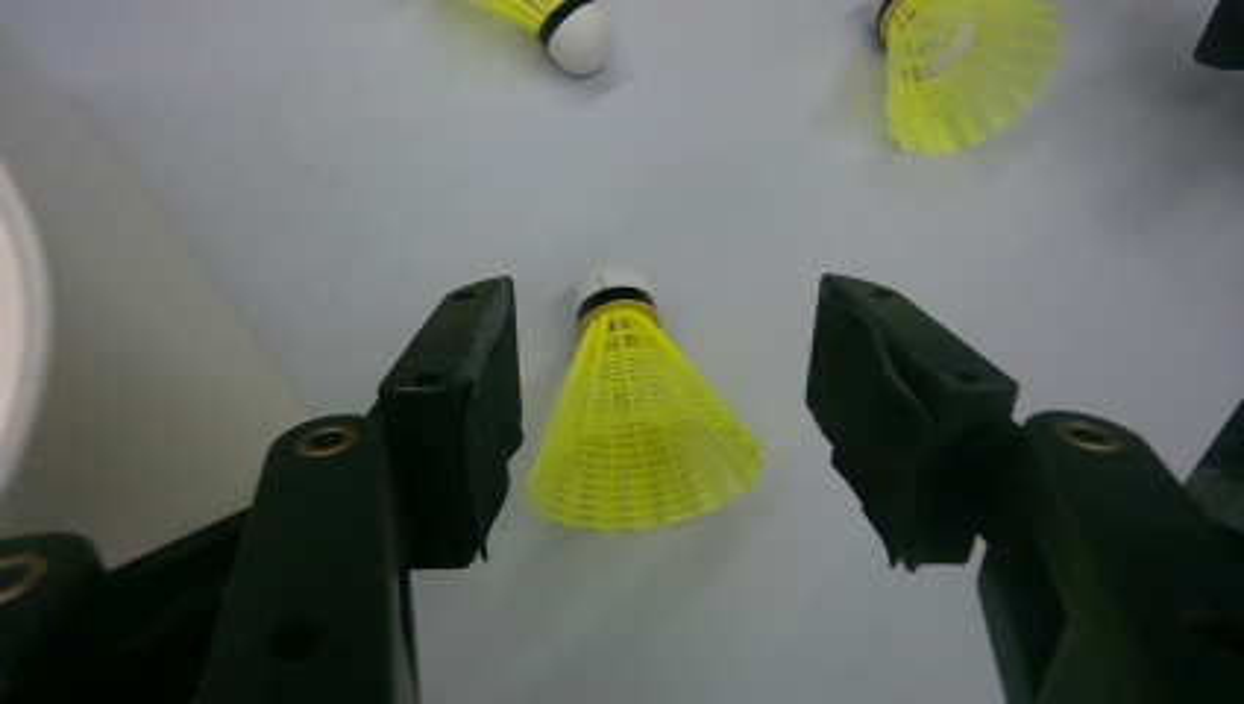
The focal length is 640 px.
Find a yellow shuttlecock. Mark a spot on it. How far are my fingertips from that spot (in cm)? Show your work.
Where the fingertips would meet: at (650, 324), depth ≈ 10.8 cm
Yellow shuttlecock: at (649, 453), depth ≈ 20.2 cm
Forward = object depth − fingertip depth = 20.2 − 10.8 = 9.4 cm
Right of the fingertips ≈ 0.4 cm
Down from the fingertips ≈ 3.6 cm
Total distance = √(forward² + right² + down²) = √(9.4² + 0.4² + 3.6²) = 10.1 cm
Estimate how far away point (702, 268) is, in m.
0.240
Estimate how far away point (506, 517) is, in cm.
19.8
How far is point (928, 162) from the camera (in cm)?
27.2
